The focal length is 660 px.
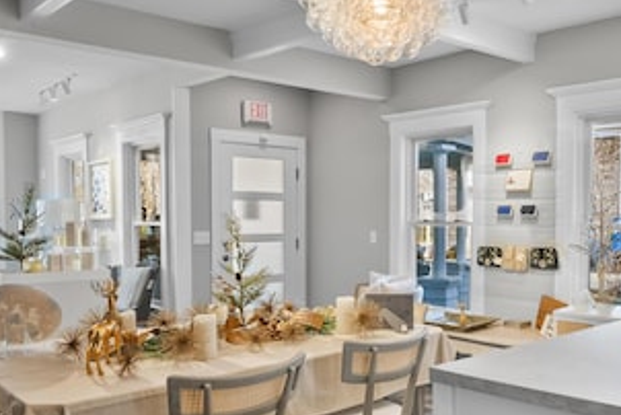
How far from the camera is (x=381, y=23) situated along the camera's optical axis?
2.87 meters

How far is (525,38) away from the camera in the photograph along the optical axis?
467cm

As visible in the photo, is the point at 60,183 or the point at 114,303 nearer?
the point at 114,303

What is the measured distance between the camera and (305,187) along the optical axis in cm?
675

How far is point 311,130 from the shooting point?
22.2 feet

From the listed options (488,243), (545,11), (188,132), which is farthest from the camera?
(188,132)

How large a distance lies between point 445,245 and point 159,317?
3263mm

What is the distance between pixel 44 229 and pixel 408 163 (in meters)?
5.07

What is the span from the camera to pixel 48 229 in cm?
854

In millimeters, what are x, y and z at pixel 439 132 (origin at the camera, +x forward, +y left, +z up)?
(5520, -1092, 628)

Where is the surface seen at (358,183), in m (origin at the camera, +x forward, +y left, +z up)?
(6.24, -0.47, 0.22)

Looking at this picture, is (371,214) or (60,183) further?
(60,183)

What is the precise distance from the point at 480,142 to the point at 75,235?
511 centimetres

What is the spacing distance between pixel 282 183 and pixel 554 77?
291 centimetres

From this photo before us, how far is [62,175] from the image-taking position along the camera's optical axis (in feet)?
28.4

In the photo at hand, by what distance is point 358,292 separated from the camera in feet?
11.8

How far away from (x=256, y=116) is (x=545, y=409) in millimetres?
5362

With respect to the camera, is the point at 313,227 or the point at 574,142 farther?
the point at 313,227

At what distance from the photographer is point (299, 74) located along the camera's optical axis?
207 inches

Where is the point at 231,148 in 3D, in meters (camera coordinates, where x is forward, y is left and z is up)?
(6.22, 0.69, 0.53)

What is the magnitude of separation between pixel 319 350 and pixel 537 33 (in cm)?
307

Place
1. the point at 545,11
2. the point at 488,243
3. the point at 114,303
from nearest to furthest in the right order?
the point at 114,303, the point at 545,11, the point at 488,243

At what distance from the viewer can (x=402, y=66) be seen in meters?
5.76
